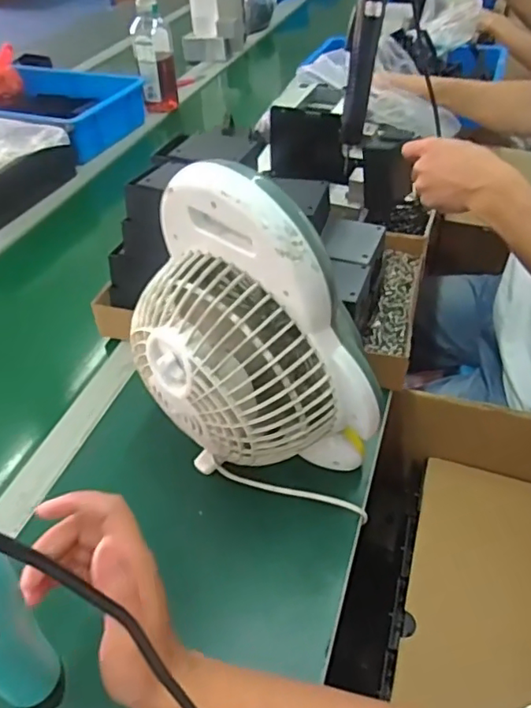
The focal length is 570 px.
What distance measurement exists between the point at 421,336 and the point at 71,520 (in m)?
0.849

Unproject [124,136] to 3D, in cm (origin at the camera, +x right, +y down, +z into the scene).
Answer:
(-31.4, -48.2, 126.1)

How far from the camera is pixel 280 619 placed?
46.8 cm

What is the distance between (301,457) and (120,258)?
31.6 cm

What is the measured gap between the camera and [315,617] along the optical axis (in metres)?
0.465

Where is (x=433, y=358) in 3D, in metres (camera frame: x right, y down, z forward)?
(0.321, 0.008, 1.085)

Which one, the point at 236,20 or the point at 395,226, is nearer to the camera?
the point at 395,226

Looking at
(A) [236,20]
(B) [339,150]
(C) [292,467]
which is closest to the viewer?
(C) [292,467]

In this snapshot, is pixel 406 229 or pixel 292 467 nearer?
pixel 292 467

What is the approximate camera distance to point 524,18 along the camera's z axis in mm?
1726

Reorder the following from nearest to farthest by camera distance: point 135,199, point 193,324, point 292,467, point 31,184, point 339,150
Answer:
point 193,324 → point 292,467 → point 135,199 → point 339,150 → point 31,184

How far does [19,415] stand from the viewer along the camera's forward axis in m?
1.140

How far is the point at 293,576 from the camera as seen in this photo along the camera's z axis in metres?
0.488

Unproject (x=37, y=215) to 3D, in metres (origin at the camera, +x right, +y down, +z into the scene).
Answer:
(-0.405, -0.246, 1.010)

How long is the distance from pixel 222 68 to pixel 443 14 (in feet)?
1.995

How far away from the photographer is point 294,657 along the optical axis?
450 millimetres

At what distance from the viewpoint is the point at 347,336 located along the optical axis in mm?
462

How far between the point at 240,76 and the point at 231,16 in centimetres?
22.0

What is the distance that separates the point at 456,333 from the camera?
101.9cm

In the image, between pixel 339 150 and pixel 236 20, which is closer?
pixel 339 150

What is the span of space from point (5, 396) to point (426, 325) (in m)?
0.823

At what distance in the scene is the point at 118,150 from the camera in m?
1.205

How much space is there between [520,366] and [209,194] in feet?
1.998
